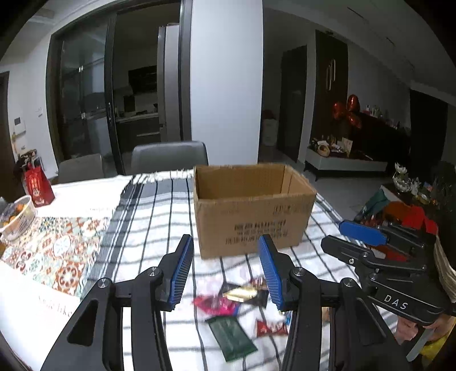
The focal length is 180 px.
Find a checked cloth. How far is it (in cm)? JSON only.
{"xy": [154, 211], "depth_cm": 49.4}
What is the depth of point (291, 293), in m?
0.066
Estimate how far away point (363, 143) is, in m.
2.281
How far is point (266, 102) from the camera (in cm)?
332.6
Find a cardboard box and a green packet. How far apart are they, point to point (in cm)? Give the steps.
Cardboard box: pixel (241, 204), depth ≈ 28.6 cm
Green packet: pixel (235, 344), depth ≈ 19.6 cm
Difference across the image ≈ 21.5 cm
Depth difference = 28.6 − 19.6 = 9.0 cm
Distance = √(difference across the image² + depth difference²) = √(21.5² + 9.0²) = 23.3 cm
